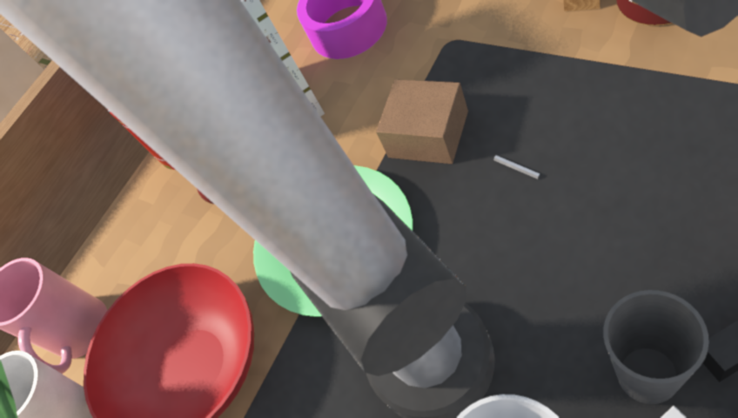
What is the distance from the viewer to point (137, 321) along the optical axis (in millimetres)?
678

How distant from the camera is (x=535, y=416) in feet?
1.524

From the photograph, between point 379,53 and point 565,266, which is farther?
point 379,53

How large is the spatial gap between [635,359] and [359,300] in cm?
27.4

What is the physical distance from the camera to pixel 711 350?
49.8 cm

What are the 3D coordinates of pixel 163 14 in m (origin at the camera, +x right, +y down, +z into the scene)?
(-0.063, -0.060, 0.205)

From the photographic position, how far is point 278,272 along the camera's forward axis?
671 mm

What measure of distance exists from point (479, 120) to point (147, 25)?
0.534m

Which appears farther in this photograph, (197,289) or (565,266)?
(197,289)

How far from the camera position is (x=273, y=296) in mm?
651

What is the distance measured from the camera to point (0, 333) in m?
0.823

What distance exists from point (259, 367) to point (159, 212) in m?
0.246

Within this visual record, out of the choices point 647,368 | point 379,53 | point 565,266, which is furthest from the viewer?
point 379,53

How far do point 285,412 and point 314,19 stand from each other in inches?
18.69

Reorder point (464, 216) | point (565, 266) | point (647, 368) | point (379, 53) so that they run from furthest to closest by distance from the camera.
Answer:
point (379, 53) → point (464, 216) → point (565, 266) → point (647, 368)

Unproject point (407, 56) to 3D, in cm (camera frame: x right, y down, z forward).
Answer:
(4.5, -17.8, 78.0)

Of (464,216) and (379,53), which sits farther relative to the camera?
(379,53)

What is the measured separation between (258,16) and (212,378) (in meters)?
0.350

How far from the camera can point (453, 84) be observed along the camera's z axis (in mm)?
675

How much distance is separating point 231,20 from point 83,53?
51mm

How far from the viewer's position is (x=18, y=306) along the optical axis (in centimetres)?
68.9

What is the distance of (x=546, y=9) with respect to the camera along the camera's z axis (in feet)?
2.467

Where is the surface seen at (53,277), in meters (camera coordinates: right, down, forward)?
(-0.311, 0.067, 0.658)
